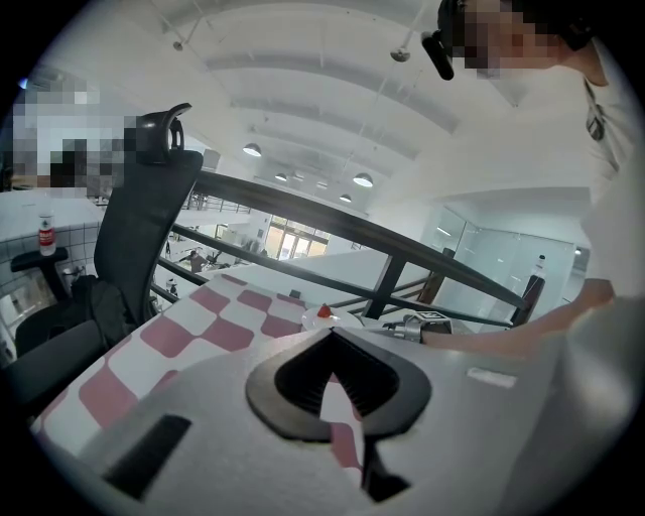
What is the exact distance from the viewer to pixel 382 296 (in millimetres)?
578

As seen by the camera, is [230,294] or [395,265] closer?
[230,294]

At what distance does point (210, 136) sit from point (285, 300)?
20.418 feet

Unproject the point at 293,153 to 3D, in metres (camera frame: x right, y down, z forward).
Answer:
(-1.191, -3.782, 4.881)

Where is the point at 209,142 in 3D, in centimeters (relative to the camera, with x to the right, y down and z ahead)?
(-384.5, -376.4, 354.8)

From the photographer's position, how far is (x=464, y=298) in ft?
10.205

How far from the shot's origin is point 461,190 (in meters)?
2.009

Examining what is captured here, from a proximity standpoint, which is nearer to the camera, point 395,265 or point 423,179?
point 395,265

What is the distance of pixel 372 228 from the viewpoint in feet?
1.604

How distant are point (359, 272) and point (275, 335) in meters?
1.916

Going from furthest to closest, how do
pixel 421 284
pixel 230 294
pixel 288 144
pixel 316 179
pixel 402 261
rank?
pixel 316 179 > pixel 288 144 > pixel 421 284 > pixel 402 261 > pixel 230 294

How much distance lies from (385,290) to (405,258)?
0.149m

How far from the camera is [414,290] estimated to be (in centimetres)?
238.3

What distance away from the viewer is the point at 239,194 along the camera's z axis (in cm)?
44.1

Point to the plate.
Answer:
(347, 318)

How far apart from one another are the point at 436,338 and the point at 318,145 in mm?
5693

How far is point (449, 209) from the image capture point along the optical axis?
320.4cm

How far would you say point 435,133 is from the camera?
2.434 metres
